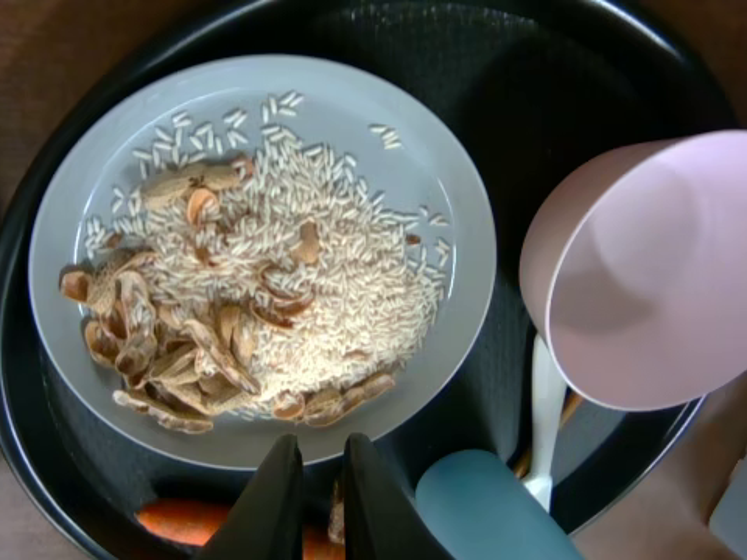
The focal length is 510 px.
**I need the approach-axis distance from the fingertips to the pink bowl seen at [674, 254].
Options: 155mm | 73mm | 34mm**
155mm

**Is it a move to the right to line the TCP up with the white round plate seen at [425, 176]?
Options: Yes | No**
Yes

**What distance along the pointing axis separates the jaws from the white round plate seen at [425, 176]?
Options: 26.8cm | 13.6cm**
13.6cm

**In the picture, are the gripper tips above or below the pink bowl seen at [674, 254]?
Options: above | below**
below

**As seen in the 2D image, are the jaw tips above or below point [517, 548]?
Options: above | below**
above

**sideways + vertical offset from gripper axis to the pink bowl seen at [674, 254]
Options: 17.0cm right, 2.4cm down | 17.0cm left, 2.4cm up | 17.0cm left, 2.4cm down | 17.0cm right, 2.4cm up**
17.0cm right, 2.4cm down

